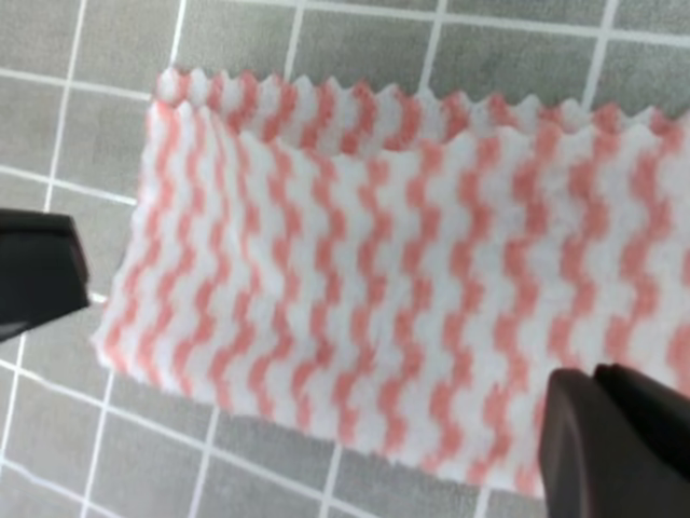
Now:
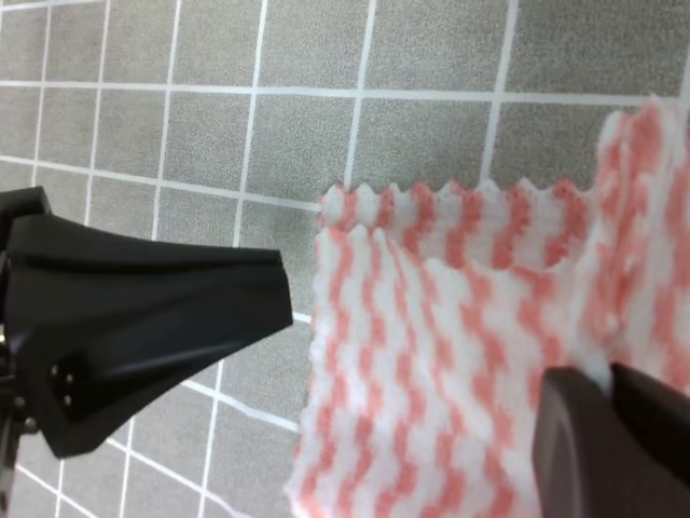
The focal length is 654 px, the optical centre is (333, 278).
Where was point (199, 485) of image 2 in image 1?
[14, 363]
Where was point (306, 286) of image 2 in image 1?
[130, 167]
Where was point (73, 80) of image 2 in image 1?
out of view
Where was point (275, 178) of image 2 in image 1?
[102, 67]
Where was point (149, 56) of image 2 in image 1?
out of view
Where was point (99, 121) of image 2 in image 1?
out of view
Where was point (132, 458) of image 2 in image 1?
out of view
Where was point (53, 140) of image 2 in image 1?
out of view
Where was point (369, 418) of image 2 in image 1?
[180, 282]
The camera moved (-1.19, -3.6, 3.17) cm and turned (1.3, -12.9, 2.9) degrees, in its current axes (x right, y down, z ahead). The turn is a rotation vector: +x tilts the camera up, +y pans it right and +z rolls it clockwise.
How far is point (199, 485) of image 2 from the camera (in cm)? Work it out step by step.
Match in image 1: (14, 363)
Lens distortion: small
With the camera's turn undone = (14, 363) rotated by (-1.3, 12.9, -2.9) degrees = (185, 382)
Disparity in y = 382 - 485 = -103 px
Pixels from centre = 382 - 278 = 104 px
Depth = (focal length * move down - pixels from centre * move ahead) / disparity = (654 * (-3.6) - 104 * 3.17) / (-103) = (-2354.4 - 329.68) / (-103) = -2684.08 / (-103) = 26.1 cm
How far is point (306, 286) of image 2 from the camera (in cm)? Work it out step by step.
Match in image 1: (130, 167)
Lens distortion: small
With the camera's turn undone = (130, 167) rotated by (-1.3, 12.9, -2.9) degrees = (279, 193)
Disparity in y = 193 - 286 = -93 px
Pixels from centre = 193 - 278 = -85 px
Depth = (focal length * move down - pixels from centre * move ahead) / disparity = (654 * (-3.6) - (-85) * 3.17) / (-93) = (-2354.4 - (-269.45)) / (-93) = -2084.95 / (-93) = 22.4 cm
